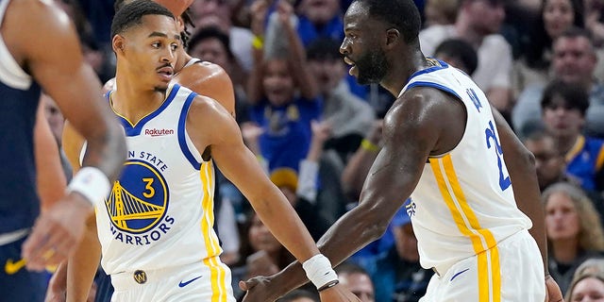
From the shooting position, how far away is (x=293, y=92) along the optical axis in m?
20.1

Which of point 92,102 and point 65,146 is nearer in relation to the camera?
point 92,102

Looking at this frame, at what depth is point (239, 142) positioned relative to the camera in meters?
9.50

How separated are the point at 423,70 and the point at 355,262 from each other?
617cm

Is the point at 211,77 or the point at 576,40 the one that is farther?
the point at 576,40

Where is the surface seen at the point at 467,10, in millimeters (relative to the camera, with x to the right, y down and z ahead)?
(1555, -1316, 20734)

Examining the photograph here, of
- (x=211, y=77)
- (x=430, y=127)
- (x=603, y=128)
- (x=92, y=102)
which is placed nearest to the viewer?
(x=92, y=102)

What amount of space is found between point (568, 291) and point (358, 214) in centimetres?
526

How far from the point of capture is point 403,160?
902 centimetres

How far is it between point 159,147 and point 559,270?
23.1 ft

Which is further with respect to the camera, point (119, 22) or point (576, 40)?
point (576, 40)

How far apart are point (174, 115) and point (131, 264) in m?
0.68

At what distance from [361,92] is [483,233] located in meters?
11.6

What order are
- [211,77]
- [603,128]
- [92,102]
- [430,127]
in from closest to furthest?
[92,102] < [430,127] < [211,77] < [603,128]

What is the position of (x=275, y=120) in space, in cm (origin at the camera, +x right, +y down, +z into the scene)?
(-24, -28, 2009)

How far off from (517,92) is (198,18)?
3.71 meters

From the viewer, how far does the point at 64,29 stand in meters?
6.66

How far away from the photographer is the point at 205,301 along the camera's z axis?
9.34m

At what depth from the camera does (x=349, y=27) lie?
10055 millimetres

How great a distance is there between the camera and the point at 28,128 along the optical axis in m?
7.12

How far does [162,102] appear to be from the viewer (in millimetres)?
9703

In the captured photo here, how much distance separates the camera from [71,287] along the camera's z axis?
32.9 ft

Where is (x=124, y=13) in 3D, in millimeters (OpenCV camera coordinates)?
(-798, -616, 9906)
